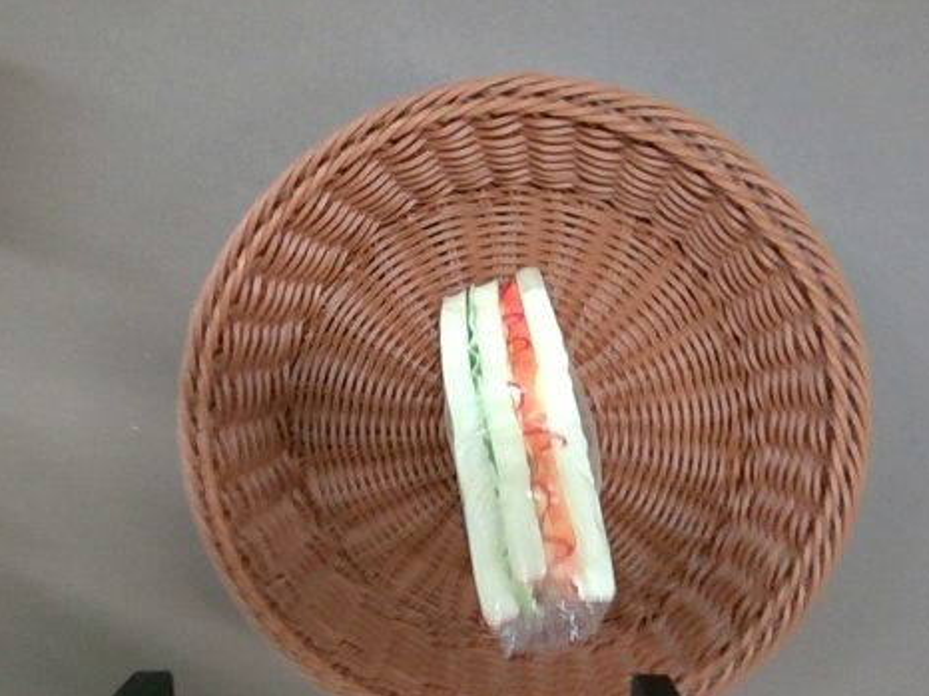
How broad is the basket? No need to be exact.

287 millimetres

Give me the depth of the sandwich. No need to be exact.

286 millimetres

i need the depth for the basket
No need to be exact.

353 millimetres

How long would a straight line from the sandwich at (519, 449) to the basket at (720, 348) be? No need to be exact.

126 millimetres

